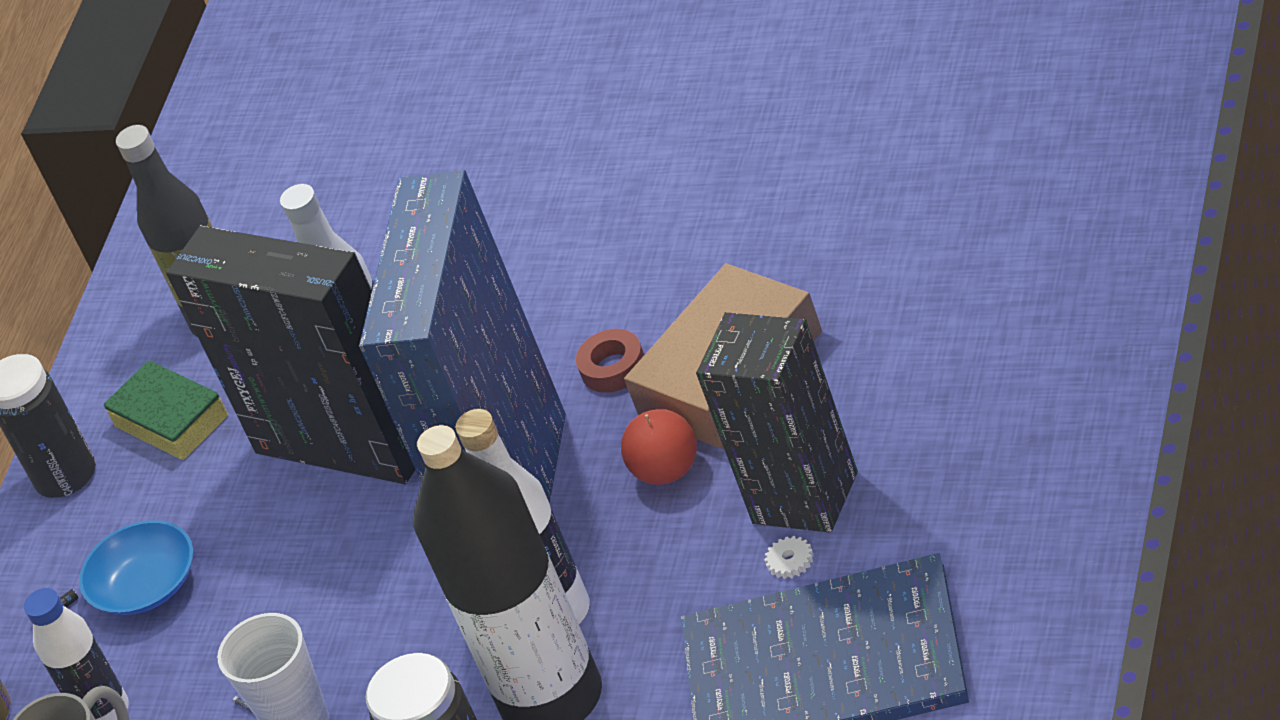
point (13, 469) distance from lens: 11.8 feet
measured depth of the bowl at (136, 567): 11.3 feet
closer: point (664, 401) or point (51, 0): Point (664, 401)
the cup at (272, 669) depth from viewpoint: 10.7 feet
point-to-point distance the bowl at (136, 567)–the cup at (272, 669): 0.8 feet
